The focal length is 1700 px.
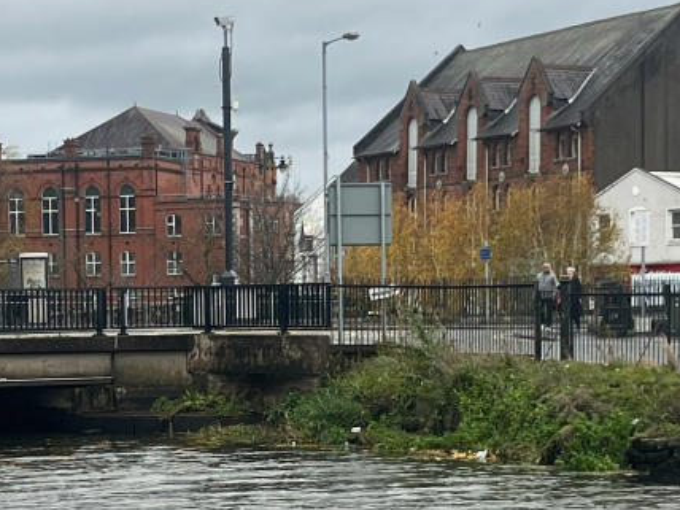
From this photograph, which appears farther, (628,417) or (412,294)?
(412,294)

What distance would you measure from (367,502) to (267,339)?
39.2ft

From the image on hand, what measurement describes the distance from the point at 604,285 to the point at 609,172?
105ft

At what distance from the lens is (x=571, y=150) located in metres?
79.4

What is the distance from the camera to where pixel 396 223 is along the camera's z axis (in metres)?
78.4

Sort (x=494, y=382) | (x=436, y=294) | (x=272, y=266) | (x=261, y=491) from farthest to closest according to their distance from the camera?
(x=272, y=266) → (x=436, y=294) → (x=494, y=382) → (x=261, y=491)

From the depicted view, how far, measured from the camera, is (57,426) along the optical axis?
31.9 metres

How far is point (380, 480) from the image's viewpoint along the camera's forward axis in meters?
22.1

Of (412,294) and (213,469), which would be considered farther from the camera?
(412,294)

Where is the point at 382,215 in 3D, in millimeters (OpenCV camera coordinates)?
(768, -724, 31343)

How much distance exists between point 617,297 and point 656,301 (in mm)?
9028

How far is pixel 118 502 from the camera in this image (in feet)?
64.8

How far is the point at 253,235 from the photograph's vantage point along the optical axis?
74.5 m

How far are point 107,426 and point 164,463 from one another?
266 inches

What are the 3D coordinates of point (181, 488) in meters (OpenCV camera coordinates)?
(-2.00, 2.96, 21.33)

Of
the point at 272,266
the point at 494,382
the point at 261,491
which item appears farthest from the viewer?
the point at 272,266

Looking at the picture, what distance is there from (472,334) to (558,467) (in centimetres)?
677

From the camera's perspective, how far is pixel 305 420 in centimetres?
2904

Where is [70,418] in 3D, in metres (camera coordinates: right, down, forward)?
(-5.09, 3.09, 31.81)

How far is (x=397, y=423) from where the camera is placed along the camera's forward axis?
2762 cm

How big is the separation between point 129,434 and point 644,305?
9.62 metres

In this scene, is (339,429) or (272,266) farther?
(272,266)

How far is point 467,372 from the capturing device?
2737 cm
